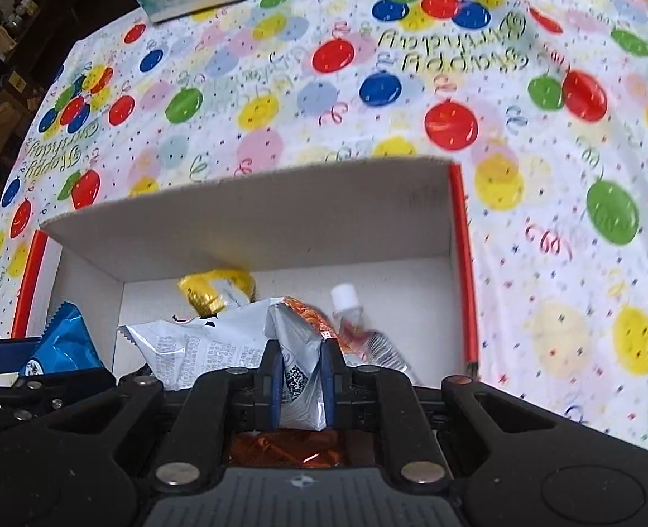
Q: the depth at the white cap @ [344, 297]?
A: 9.5 in
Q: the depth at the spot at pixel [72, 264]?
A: 10.9 in
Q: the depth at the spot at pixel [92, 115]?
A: 18.2 in
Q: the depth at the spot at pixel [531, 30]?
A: 12.3 in
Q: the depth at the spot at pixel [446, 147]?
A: 12.1 in
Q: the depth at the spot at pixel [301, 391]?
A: 5.4 in
